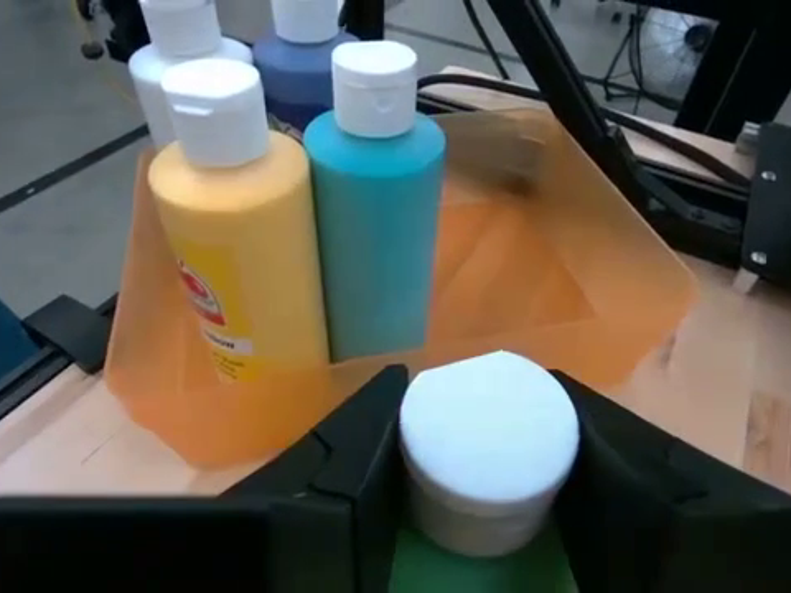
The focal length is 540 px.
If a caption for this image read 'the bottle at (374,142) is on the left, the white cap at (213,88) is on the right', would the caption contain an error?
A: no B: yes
B
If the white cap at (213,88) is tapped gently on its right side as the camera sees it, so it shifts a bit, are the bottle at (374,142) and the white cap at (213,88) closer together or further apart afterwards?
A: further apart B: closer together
A
